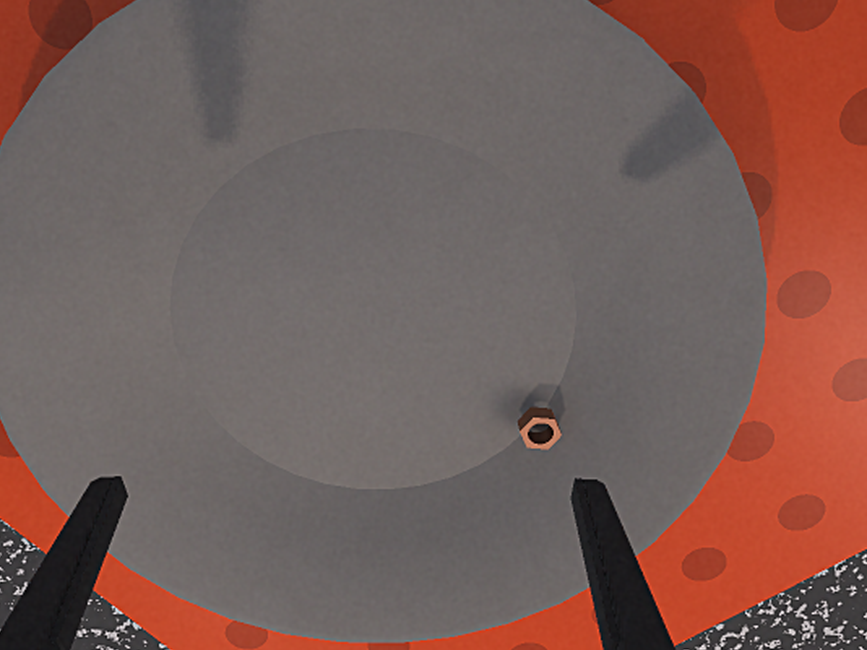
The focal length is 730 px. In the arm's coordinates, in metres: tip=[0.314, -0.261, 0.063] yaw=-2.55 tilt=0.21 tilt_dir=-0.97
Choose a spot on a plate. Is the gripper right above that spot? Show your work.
Plate: at (366, 286)
Spot straight below the gripper: (367, 327)
Error right in the picture ≈ 0.001 m
Error up in the picture ≈ 0.012 m
Picture right, in the arm's axes = (cos(yaw), sin(yaw)) = (cos(-2.55), sin(-2.55)) = (-0.830, -0.558)
Picture up, in the arm's axes = (-sin(yaw), cos(yaw)) = (0.558, -0.830)
Move = error right × picture right + error up × picture up = 0.001 × (-0.830, -0.558) + 0.012 × (0.558, -0.830) = (0.006, -0.011) m
Target = tip + move = (0.314, -0.261) + (0.006, -0.011) = (0.320, -0.272) m
Distance to move = √(0.006² + (-0.011)²) = 0.013 m
Lined up (within 0.02 m)? 0.013 < 0.02, so yes
